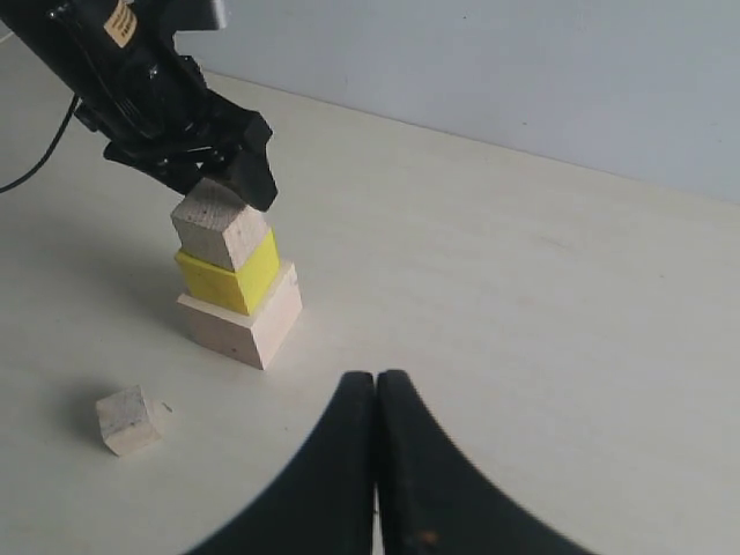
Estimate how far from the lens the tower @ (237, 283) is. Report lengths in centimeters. 46.7 centimeters
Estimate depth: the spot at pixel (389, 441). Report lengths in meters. 0.090 meters
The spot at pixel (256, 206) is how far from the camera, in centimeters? 43.1 centimeters
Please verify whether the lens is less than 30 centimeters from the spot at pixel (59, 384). no
